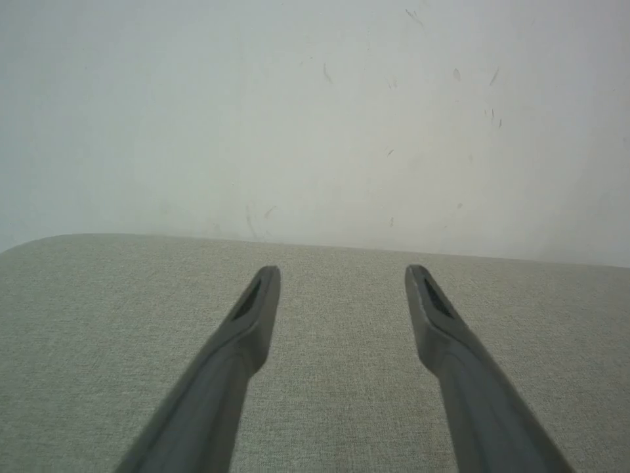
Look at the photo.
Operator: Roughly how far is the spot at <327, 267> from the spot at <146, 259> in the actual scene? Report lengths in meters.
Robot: 0.202 meters
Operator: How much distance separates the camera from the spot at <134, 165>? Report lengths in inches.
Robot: 22.2 inches
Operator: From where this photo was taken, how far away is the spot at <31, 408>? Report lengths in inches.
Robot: 8.7 inches
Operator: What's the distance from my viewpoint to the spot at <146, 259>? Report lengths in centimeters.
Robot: 38.3 centimeters
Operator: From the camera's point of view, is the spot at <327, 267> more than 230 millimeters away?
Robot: Yes
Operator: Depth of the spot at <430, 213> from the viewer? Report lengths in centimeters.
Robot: 56.9 centimeters
